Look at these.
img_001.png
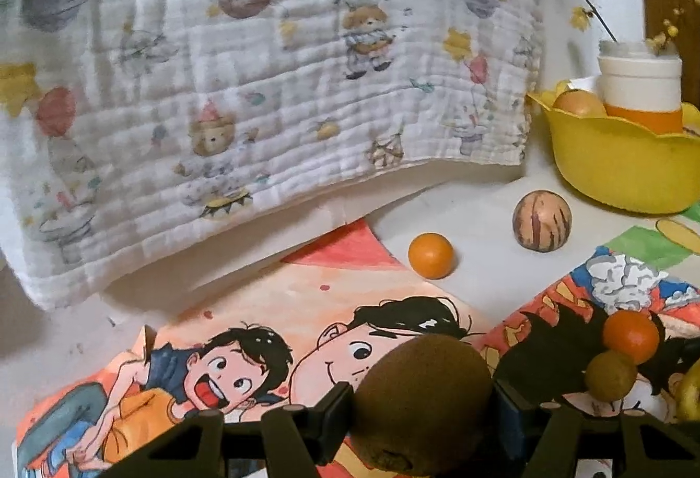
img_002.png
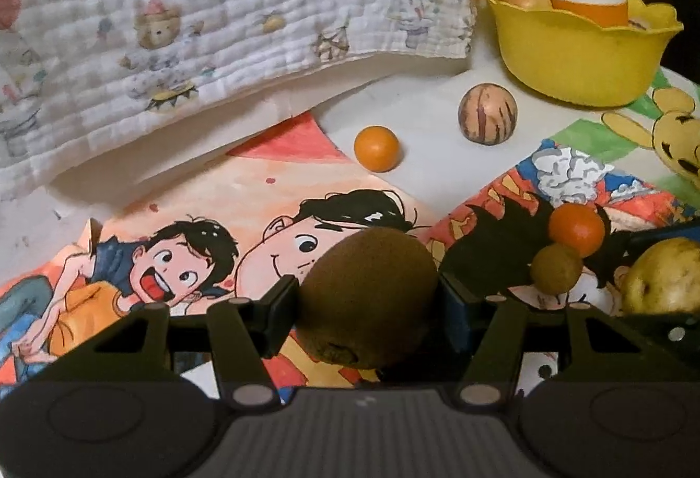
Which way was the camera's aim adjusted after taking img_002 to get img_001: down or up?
up
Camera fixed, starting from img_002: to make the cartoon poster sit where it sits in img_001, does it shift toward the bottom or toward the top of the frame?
toward the bottom
